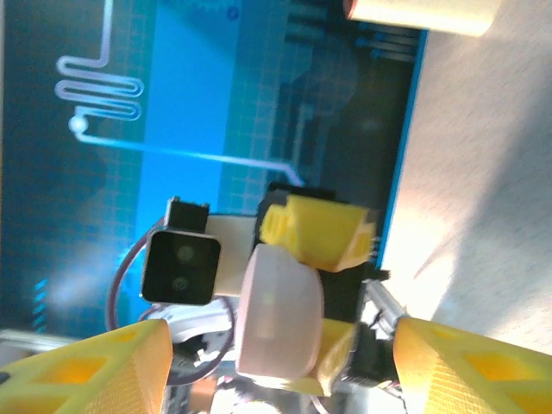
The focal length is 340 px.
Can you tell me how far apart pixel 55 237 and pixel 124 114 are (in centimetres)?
35.1

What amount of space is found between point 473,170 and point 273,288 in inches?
18.11

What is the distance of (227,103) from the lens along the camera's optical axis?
785 mm

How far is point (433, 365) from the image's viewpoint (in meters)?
0.07

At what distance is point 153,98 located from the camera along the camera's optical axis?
782 mm

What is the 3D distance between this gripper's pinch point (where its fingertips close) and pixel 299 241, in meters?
0.04

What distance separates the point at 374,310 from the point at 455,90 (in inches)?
19.01

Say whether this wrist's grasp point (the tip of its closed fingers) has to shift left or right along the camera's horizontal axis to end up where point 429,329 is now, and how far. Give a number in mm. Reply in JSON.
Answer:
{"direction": "right", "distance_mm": 35}

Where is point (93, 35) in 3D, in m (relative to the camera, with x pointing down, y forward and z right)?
(-0.399, 0.762, -0.419)

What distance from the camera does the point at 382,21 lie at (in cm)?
49.9

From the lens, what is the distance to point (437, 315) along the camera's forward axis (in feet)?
1.67

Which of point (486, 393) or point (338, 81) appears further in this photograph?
point (338, 81)

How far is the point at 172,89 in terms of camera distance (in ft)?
2.56

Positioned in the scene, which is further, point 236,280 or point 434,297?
point 434,297

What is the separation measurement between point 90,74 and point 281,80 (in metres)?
0.44

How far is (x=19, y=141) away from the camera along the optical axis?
0.79 meters

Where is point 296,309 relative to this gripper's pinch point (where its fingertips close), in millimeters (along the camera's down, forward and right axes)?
(-2, 20, 5)

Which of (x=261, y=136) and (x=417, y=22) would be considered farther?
(x=261, y=136)

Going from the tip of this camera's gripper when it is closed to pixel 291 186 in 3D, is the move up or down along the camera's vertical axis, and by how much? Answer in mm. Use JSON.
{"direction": "up", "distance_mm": 49}

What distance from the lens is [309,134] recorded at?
0.80m

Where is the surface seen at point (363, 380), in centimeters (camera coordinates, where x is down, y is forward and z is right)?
(25.3, 49.9, 12.8)

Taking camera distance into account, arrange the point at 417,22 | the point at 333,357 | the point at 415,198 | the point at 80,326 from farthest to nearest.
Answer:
the point at 80,326
the point at 415,198
the point at 417,22
the point at 333,357

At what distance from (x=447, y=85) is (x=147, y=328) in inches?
25.61

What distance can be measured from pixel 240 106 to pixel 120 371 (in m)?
0.77

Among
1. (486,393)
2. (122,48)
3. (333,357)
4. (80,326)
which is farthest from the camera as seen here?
(80,326)

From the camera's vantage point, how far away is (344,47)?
2.530ft

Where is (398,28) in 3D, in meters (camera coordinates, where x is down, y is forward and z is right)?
(-0.416, 0.766, 0.279)
